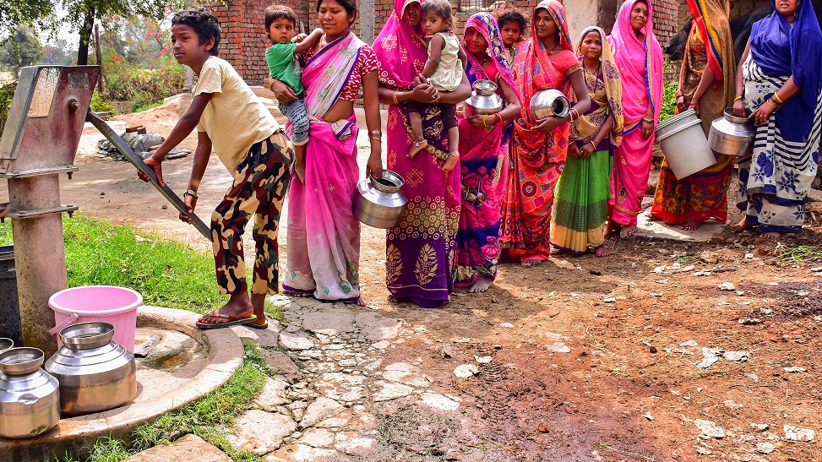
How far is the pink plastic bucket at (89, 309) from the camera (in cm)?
322.5
